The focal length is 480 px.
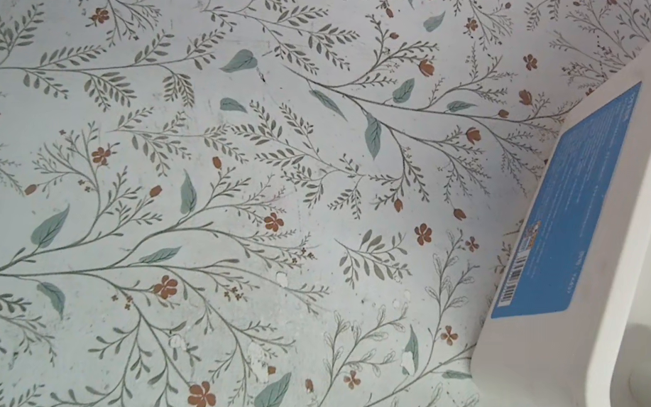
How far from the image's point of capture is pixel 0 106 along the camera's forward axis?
36.5 centimetres

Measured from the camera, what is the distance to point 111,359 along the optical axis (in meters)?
0.343

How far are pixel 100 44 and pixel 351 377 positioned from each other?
12.45 inches

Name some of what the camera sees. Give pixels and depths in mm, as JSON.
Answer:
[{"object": "big white tub", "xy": [648, 193], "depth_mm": 252}]

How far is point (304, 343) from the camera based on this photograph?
0.369 m

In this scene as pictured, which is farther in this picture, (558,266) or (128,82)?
(128,82)

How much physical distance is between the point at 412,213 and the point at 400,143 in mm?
60

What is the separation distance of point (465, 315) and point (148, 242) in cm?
25.6

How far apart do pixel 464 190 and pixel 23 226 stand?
346 millimetres

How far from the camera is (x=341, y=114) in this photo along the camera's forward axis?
0.417 meters

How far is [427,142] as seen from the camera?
0.428 metres

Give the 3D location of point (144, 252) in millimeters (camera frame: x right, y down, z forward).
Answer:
(-132, 33, 363)

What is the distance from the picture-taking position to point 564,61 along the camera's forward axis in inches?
18.93

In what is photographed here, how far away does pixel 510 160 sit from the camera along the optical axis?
0.441 metres

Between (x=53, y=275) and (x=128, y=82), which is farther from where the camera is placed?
(x=128, y=82)

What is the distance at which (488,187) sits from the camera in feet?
1.410

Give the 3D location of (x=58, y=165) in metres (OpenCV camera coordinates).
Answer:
(-0.197, -0.028, 0.364)

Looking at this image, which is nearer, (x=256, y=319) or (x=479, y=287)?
(x=256, y=319)
